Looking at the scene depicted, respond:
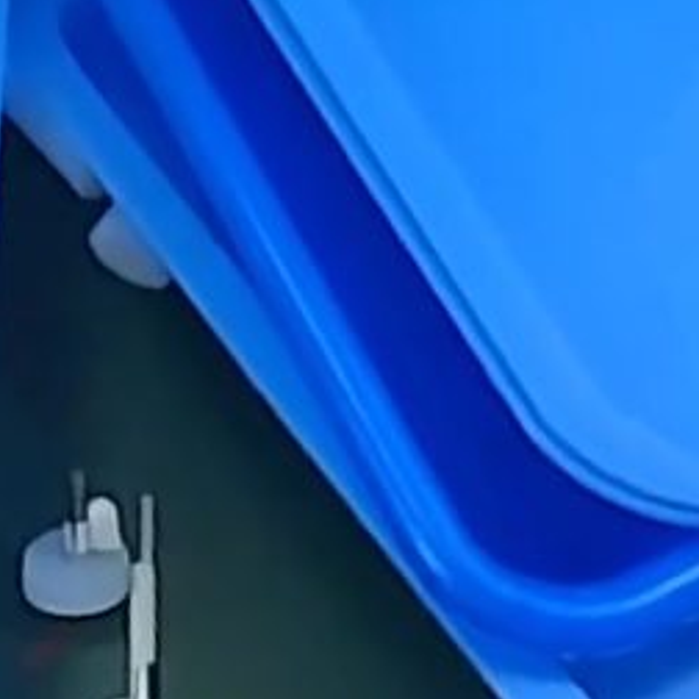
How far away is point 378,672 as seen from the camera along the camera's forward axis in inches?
12.98

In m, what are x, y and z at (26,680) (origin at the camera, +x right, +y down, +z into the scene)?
(-0.062, 0.063, 0.326)

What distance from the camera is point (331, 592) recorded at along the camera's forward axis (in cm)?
34.2

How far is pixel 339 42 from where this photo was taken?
1.065 feet

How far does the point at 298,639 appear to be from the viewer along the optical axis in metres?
0.336

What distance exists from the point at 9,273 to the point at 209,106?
75mm

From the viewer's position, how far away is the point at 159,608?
340 millimetres

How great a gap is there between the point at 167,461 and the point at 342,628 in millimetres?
54

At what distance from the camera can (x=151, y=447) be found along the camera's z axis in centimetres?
36.2

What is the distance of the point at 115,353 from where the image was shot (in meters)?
0.373

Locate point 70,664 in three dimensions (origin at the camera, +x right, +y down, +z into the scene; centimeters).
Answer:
(-5.4, 6.1, 33.0)

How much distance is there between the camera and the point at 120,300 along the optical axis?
37.7 centimetres

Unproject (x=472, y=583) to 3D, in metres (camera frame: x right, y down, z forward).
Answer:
(0.021, 0.039, 0.285)

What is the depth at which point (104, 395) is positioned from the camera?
0.369 m
